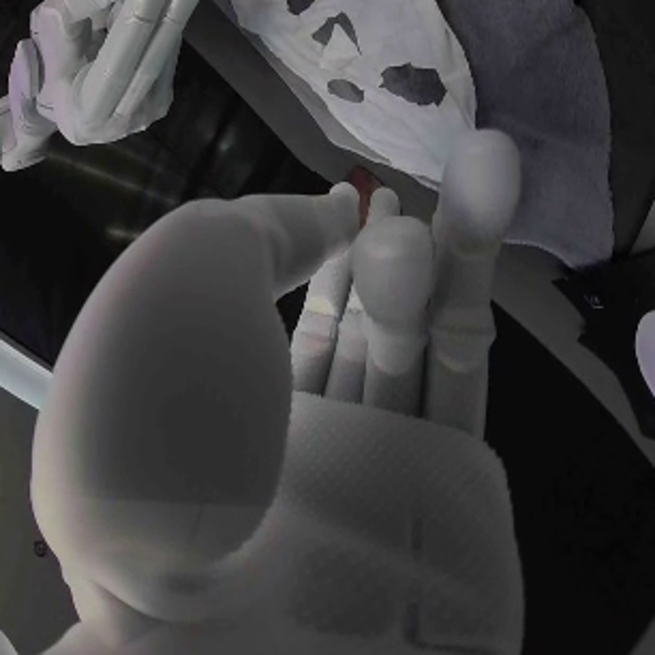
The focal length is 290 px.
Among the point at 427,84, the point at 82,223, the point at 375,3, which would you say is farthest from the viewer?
the point at 82,223

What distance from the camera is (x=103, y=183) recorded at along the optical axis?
32.91 inches

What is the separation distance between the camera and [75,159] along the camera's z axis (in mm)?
731

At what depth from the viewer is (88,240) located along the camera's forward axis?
3.030ft

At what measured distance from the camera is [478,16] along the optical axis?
0.238 feet

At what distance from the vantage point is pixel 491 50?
81 mm

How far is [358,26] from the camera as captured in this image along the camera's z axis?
0.12 metres

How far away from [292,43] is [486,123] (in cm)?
16.5

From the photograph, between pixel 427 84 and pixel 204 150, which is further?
pixel 204 150

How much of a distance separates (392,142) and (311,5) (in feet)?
0.36

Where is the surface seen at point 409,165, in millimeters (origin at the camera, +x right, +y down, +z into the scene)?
(73, -103, 223)

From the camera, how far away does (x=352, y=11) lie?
11.4 cm

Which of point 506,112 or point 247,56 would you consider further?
point 247,56

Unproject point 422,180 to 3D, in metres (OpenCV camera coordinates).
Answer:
(0.087, -0.097, 0.234)

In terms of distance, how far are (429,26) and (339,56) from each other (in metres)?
0.08

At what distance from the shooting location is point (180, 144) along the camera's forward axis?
894 millimetres

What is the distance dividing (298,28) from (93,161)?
1119 millimetres

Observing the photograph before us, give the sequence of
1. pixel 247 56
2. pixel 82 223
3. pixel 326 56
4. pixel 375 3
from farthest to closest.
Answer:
pixel 82 223 > pixel 247 56 > pixel 326 56 > pixel 375 3

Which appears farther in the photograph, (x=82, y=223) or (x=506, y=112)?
(x=82, y=223)

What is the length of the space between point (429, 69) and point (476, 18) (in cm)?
4.4

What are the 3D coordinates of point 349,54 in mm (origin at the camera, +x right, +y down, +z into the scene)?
(21, -133, 147)

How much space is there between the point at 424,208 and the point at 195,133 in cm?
96.1

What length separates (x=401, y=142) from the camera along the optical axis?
0.20 m
